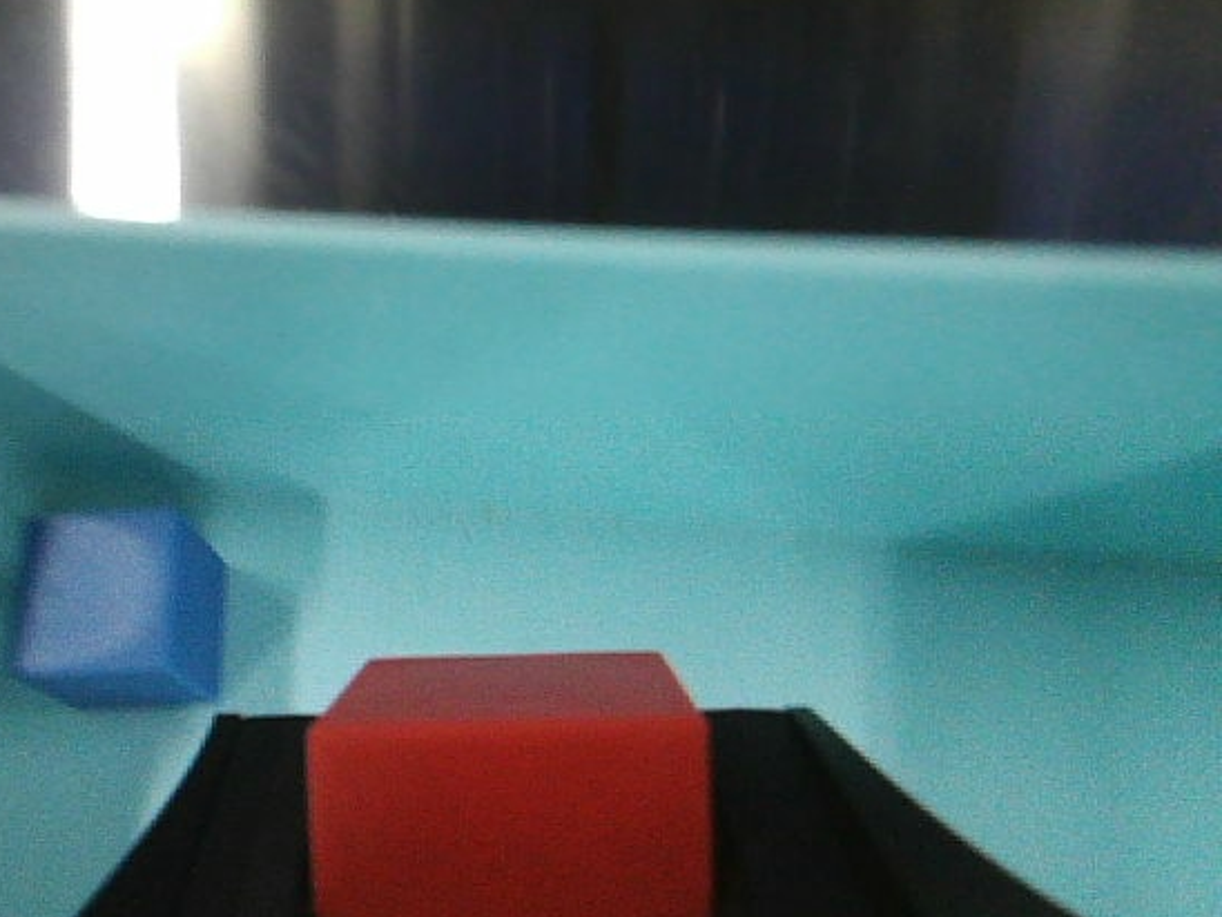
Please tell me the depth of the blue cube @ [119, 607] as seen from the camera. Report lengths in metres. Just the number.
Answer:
0.227
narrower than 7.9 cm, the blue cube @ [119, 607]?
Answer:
Yep
